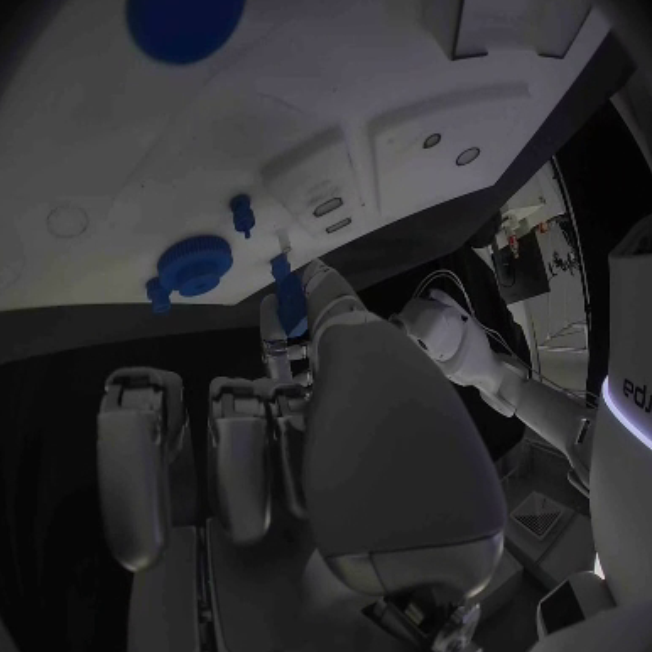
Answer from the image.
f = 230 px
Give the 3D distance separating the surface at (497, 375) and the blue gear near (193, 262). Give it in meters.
About 0.567 metres.
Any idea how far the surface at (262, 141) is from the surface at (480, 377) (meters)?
Straight line: 0.486 metres.
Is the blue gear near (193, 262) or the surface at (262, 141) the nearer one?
It looks like the surface at (262, 141) is nearer.
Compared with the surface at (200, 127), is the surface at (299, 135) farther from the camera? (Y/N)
Y.
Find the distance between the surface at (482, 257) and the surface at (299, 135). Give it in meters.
I get 1.537 metres.
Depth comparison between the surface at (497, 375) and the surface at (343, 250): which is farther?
The farther one is the surface at (497, 375).
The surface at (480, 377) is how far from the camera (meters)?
The camera is 0.400 metres from the surface at (480, 377).
